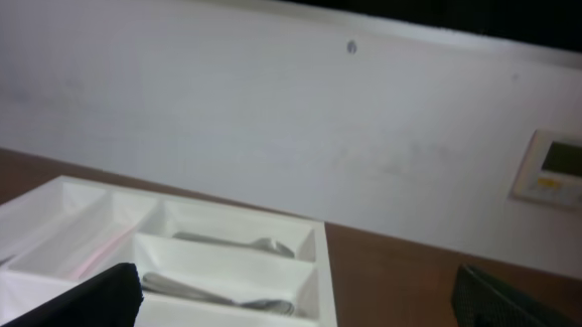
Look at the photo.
Query: Is the surface at x=345, y=326 or is the surface at x=472, y=125 the farther one from the camera? Answer in a sentence.
Result: My answer is the surface at x=472, y=125.
Query: Quick one: depth of the surface at x=213, y=216 in cm? Tell me briefly.
Result: Roughly 51.9 centimetres.
Query: Find the distance between the surface at x=451, y=6 and the surface at x=345, y=326. Use cm. Tell me briefly.
Result: About 52.3 centimetres apart.
Query: How far is the surface at x=451, y=6 from me, looking through this camera in cm? Tell me briefly.
Result: 53.8 centimetres, roughly.
